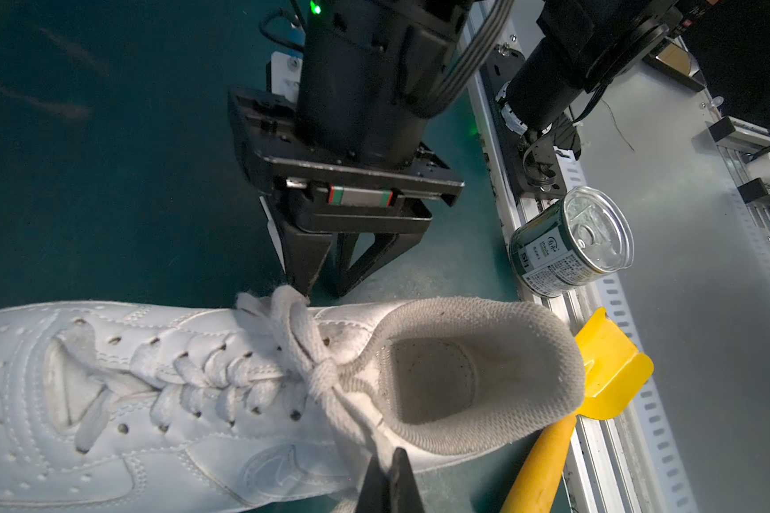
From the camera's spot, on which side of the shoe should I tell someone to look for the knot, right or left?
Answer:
right
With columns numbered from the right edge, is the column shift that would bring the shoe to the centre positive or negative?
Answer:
negative
